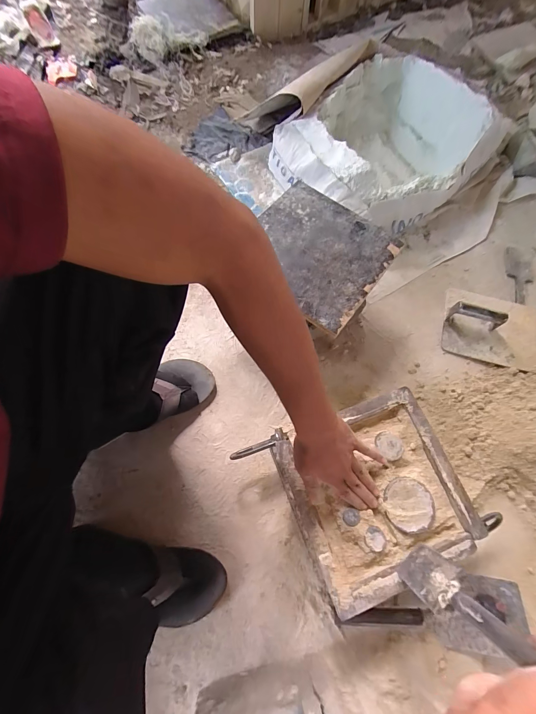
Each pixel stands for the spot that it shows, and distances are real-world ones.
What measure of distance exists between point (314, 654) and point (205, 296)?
2.252 ft

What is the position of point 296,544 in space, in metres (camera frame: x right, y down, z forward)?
(0.049, 0.327, 0.523)

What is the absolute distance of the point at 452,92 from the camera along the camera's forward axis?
83.0 cm

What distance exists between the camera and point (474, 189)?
835mm

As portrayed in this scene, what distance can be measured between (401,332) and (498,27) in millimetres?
1325

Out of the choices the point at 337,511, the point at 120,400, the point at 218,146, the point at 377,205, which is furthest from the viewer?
the point at 218,146

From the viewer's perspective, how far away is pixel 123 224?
17.3 cm

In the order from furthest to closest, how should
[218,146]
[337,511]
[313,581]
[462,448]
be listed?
[218,146]
[462,448]
[313,581]
[337,511]

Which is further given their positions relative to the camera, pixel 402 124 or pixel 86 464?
pixel 402 124

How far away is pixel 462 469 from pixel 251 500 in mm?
402

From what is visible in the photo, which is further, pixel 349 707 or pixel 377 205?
pixel 377 205

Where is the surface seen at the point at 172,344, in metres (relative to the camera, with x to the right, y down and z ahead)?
(-0.201, -0.026, 0.636)

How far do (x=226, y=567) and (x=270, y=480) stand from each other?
15.7cm

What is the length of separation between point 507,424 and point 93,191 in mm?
718

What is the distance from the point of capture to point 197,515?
53.8cm

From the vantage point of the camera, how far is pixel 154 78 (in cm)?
84.7

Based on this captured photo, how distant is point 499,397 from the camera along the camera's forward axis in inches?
23.74

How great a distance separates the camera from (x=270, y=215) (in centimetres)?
54.8

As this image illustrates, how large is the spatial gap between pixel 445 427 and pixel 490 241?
1.668 feet

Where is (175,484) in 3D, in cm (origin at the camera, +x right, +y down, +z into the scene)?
(-17.0, 23.4, 55.3)

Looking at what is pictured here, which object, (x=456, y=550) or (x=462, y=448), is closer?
(x=456, y=550)

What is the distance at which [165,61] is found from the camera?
87.2 cm

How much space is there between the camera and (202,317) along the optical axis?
665mm
